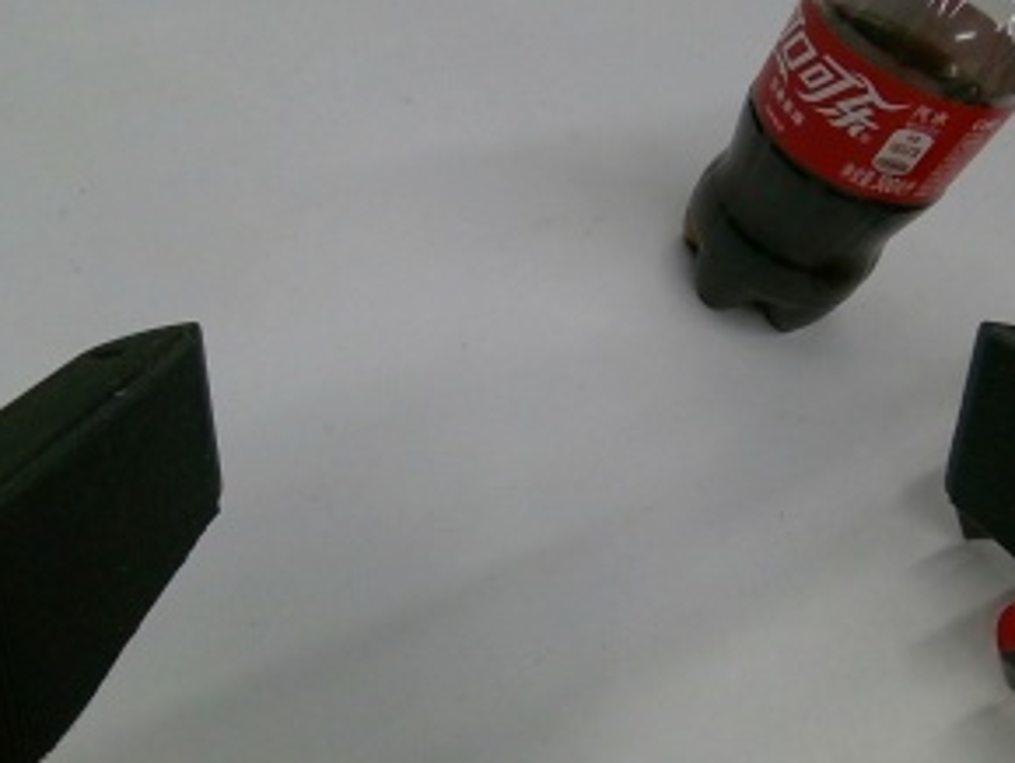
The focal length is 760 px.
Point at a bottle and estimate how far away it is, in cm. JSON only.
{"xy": [915, 47], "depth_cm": 17.6}
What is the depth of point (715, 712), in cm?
18.2
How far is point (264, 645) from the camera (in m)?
0.169
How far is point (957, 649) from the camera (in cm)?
20.6
